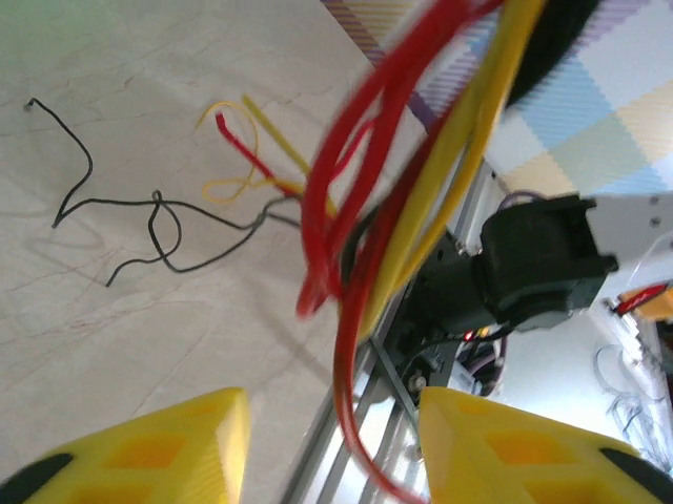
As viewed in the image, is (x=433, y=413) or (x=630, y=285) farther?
(x=630, y=285)

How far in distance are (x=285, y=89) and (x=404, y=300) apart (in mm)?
222

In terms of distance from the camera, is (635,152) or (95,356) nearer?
(95,356)

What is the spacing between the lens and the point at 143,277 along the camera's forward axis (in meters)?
0.237

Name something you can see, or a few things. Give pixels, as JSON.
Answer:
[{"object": "blurred red cable", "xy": [354, 210]}]

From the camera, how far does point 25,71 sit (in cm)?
23.9

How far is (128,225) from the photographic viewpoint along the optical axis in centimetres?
24.2

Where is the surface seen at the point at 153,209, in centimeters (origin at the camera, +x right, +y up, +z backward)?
(-11.0, 2.7, -25.6)

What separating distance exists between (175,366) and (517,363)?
1.220 feet

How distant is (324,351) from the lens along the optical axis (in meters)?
0.297

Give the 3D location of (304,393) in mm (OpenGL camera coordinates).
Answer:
(-17, -93, -273)

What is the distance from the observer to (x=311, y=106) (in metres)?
0.398

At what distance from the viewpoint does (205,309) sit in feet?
0.828

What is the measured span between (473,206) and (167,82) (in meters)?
0.386

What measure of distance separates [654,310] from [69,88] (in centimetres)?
90.7

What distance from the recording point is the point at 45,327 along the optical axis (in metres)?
0.198

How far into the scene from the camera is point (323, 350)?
0.297 meters
